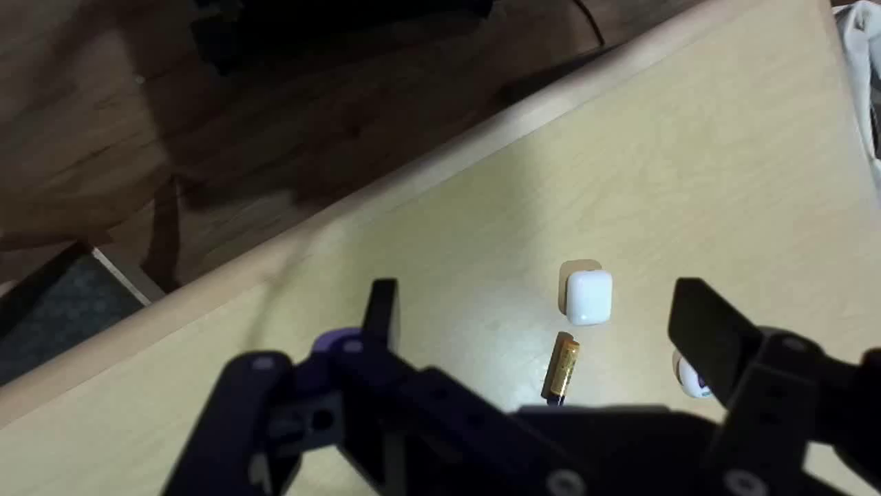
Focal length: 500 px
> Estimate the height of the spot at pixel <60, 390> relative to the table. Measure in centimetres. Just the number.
0.0
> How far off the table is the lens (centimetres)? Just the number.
44.4
